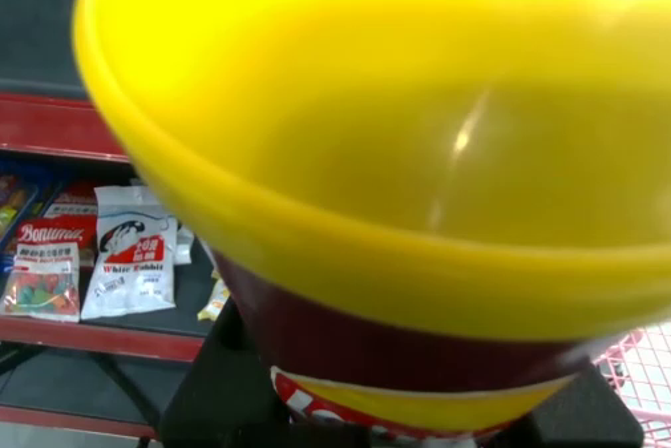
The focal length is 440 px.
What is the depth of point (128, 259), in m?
0.671
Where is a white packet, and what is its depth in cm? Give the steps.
Position in the image: (132, 283)
Endpoints: (128, 312), (130, 186)
Size in the image = sqrt((130 - 128)^2 + (312 - 186)^2) = 126 px
True size: about 20.7 cm
Distance = focal length * true size / size in the image = 440 * 20.7 / 126 = 72.3 cm
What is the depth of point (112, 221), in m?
0.698
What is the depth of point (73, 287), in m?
0.660
